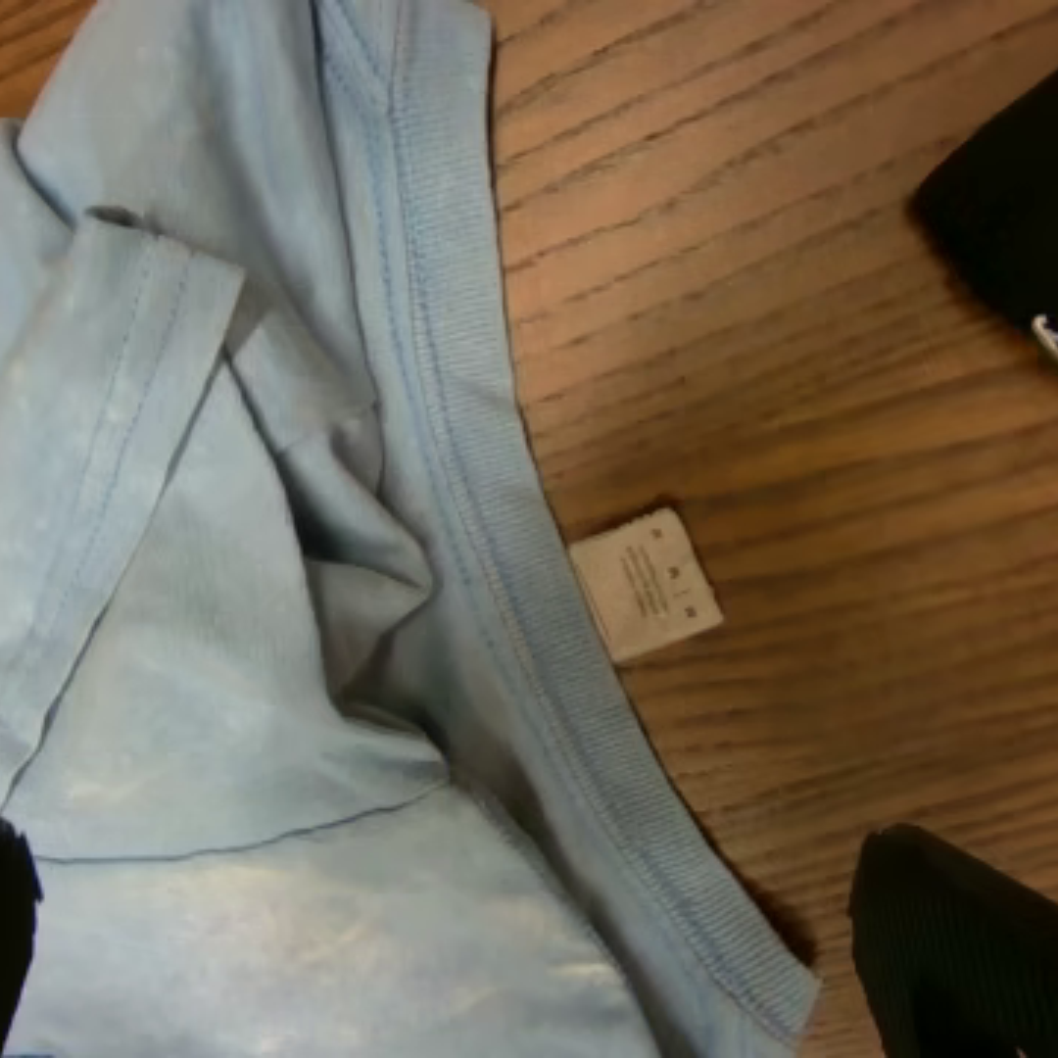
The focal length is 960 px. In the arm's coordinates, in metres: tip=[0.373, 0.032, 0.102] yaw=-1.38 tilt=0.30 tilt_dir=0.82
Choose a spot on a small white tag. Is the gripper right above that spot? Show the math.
Small white tag: pixel (636, 562)
Spot straight below the gripper: (537, 595)
Offset right in the picture ≈ 0.021 m
Offset up in the picture ≈ 0.008 m
Picture right, in the arm's axes = (cos(yaw), sin(yaw)) = (cos(-1.38), sin(-1.38)) = (0.190, -0.982)
Picture up, in the arm's axes = (-sin(yaw), cos(yaw)) = (0.982, 0.190)
Move = offset right · picture right + offset up · picture up = 0.021 · (0.190, -0.982) + 0.008 · (0.982, 0.190) = (0.012, -0.019) m
Target = tip + move = (0.373, 0.032) + (0.012, -0.019) = (0.385, 0.013) m
Distance to move = √(0.012² + (-0.019)²) = 0.022 m
Lined up (within 0.02 m)? 0.022 ≥ 0.02, so no
